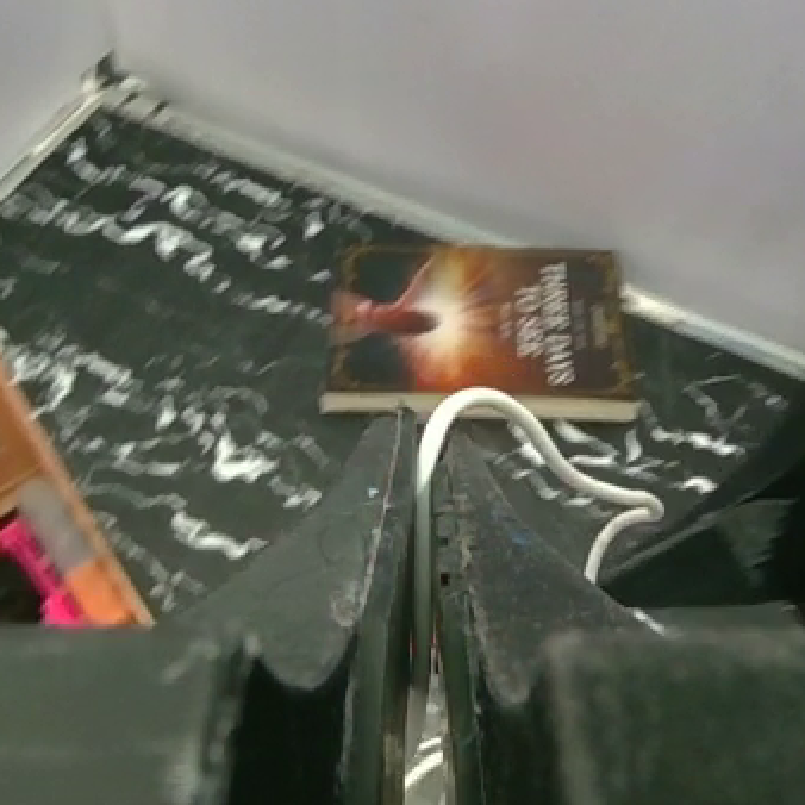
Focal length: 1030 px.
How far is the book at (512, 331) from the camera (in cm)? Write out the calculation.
Actual size ~ 20.5 cm
Opposite edges: (332, 325), (625, 336)
Size in pixels = sqrt((625 - 332)**2 + (336 - 325)**2) = 293 px
Depth = focal length * actual size / size in pixels = 1030 * 20.5 / 293 = 72.1 cm
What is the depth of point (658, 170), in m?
0.709
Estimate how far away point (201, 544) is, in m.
0.632
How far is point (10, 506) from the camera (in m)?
0.627
